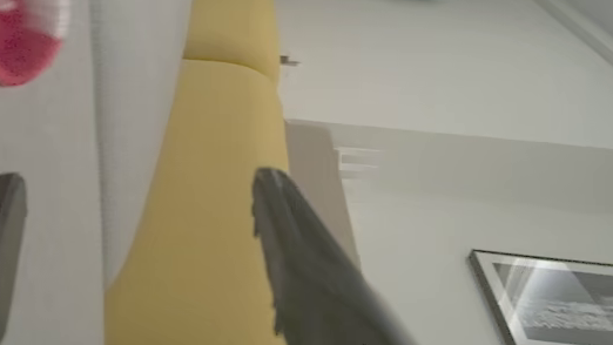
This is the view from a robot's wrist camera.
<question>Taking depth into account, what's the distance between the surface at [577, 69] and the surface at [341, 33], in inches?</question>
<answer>41.6 in</answer>
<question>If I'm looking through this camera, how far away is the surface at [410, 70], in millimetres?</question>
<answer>2737 mm</answer>
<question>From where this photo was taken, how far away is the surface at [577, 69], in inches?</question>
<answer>119.0 in</answer>
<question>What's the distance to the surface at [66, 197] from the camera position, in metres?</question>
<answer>0.332 m</answer>
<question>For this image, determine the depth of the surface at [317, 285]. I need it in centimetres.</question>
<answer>8.3 cm</answer>
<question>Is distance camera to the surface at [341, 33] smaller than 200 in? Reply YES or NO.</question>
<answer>YES</answer>
